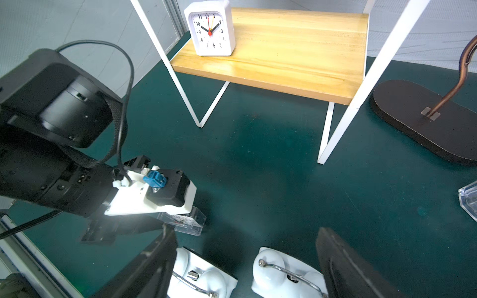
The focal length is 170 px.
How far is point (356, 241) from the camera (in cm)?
26.8
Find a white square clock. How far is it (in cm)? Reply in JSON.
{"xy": [207, 15], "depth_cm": 22.8}
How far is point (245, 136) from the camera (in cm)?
39.9
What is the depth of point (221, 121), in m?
0.432
